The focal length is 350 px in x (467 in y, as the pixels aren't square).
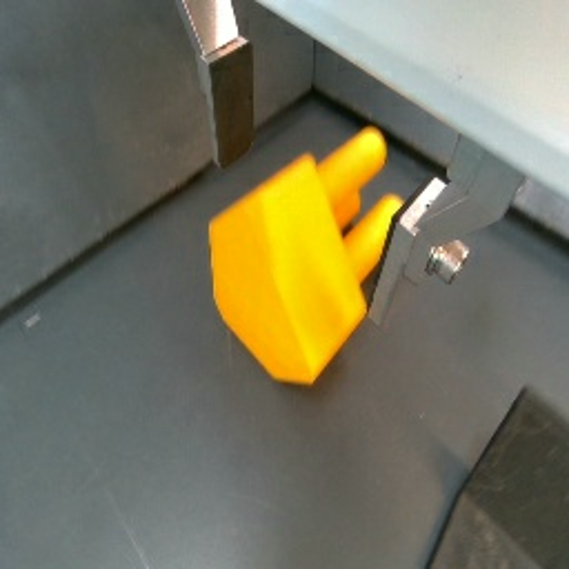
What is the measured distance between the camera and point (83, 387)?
0.553ft

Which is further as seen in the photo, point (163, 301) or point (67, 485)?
point (163, 301)

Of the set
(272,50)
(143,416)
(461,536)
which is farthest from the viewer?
(272,50)

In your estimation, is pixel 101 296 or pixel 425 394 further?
pixel 101 296

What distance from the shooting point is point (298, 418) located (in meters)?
0.163

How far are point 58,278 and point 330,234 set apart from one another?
0.157 metres

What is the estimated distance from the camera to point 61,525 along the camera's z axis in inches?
5.49

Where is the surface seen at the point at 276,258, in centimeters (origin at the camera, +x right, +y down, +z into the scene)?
(0.0, -0.8, 13.6)

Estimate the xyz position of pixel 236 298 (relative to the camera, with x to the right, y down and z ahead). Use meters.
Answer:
(-0.019, 0.004, 0.163)

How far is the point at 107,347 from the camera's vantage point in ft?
0.589

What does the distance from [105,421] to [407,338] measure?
15.3cm

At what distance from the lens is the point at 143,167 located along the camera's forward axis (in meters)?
0.219

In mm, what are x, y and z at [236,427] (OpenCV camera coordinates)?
(-19, 49, 160)

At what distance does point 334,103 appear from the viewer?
290 mm

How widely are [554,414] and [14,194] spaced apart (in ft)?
0.849

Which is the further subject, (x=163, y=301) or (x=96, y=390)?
(x=163, y=301)

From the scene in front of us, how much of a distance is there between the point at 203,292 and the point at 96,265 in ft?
0.222

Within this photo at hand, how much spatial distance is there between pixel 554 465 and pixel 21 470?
0.214 meters

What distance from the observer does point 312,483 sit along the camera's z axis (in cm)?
14.9

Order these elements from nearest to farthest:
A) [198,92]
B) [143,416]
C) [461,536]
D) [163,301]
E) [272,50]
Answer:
[461,536], [143,416], [163,301], [198,92], [272,50]

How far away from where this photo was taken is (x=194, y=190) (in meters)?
0.241

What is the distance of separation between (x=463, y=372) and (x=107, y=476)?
172mm

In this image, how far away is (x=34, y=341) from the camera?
0.181m
